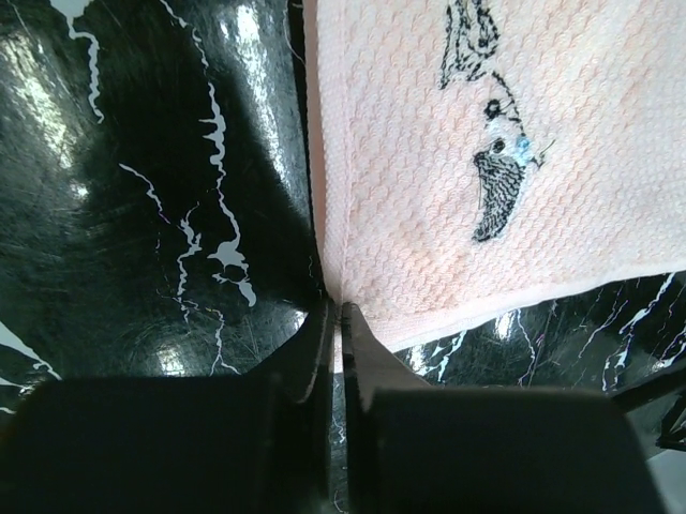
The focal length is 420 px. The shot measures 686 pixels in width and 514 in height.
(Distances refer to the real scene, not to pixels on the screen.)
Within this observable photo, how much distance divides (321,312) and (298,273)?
0.02 metres

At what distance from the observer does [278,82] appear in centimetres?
10.5

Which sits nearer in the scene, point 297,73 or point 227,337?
point 297,73

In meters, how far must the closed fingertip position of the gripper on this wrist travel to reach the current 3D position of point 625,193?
0.12

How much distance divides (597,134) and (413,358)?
0.373 feet

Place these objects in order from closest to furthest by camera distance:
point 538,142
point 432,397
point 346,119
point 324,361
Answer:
1. point 432,397
2. point 324,361
3. point 346,119
4. point 538,142

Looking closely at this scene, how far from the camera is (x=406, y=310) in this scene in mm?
156

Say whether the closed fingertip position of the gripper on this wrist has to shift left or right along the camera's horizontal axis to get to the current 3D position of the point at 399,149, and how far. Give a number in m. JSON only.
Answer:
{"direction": "right", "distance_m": 0.018}

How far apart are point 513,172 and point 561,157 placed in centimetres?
1.9

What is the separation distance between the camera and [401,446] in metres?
0.03

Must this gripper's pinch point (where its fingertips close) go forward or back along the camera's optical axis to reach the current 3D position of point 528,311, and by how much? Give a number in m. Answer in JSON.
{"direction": "forward", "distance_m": 0.053}

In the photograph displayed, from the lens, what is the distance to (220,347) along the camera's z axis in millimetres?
144

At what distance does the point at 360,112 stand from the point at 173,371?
0.10 m

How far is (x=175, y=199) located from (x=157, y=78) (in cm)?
3.0

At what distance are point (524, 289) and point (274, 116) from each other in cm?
12.5

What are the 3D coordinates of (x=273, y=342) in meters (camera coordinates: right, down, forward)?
(-0.026, 0.030, 0.152)

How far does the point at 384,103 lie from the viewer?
11.4 centimetres

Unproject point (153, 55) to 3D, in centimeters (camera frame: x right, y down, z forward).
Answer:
(-4.3, -4.6, 9.3)

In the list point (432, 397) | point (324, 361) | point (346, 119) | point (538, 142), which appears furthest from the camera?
point (538, 142)

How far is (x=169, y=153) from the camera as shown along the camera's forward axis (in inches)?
4.13

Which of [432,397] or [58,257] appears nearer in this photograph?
[432,397]

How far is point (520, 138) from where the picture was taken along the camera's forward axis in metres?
0.14

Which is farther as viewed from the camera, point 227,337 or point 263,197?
point 227,337

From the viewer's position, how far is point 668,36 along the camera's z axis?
134mm

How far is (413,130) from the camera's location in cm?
12.1

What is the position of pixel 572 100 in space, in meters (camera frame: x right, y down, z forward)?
(0.074, -0.052, 0.134)

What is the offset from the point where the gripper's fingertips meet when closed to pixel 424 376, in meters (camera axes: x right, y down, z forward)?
(0.040, 0.036, 0.050)
